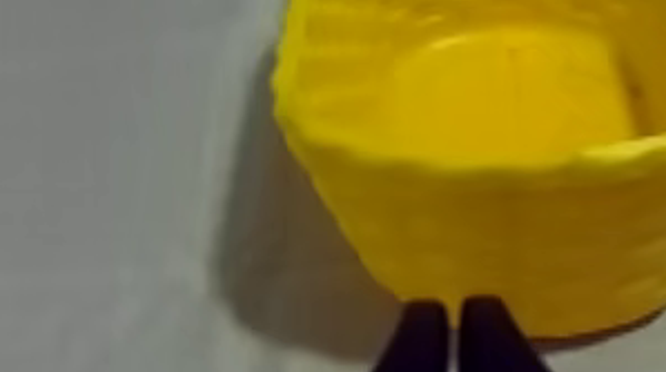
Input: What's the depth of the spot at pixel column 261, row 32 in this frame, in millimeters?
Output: roughly 508 mm
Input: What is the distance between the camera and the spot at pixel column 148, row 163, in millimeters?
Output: roughly 439 mm
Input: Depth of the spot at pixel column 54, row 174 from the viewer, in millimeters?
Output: roughly 445 mm
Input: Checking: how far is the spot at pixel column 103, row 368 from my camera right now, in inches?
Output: roughly 13.9 in
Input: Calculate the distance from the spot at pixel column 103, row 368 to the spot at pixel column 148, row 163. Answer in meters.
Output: roughly 0.124 m
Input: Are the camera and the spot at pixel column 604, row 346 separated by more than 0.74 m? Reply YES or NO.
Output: NO
